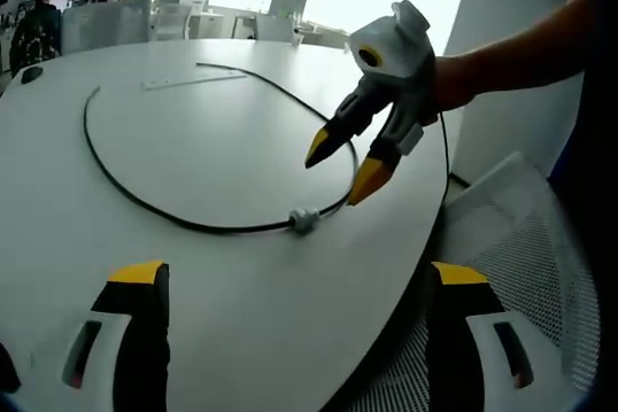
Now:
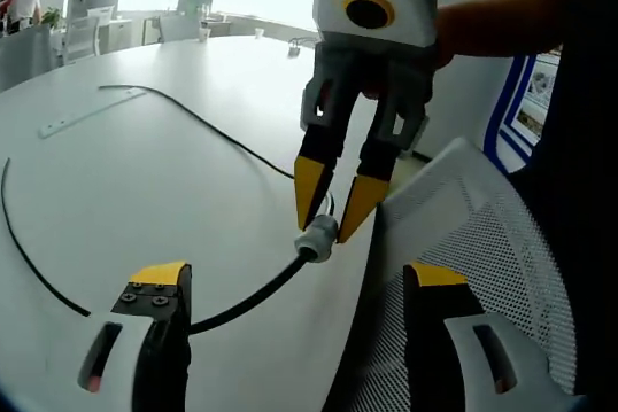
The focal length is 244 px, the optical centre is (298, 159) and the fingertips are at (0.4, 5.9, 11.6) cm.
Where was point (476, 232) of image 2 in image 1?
[523, 234]
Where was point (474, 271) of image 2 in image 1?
[519, 276]
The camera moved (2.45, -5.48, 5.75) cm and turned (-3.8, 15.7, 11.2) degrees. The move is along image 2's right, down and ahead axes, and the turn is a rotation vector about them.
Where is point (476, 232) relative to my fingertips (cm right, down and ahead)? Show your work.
In image 1: (523, 234)
Lens distortion: too large to triangulate
Depth by eye ≈ 18.7 cm
Right of the camera ≈ 17.7 cm
Down from the camera ≈ 7.3 cm
Offset = (right, down, depth) − fingertips = (17.7, 7.3, 18.7) − (0.4, 5.9, 11.6) = (17.3, 1.4, 7.1) cm
Between the fingers? no
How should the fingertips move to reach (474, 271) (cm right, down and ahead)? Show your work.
In image 1: (519, 276)
Lens distortion: too large to triangulate
Depth by eye ≈ 16.0 cm
Right of the camera ≈ 16.0 cm
Down from the camera ≈ 10.2 cm
Offset = (right, down, depth) − fingertips = (16.0, 10.2, 16.0) − (0.4, 5.9, 11.6) = (15.6, 4.3, 4.4) cm
Between the fingers? no
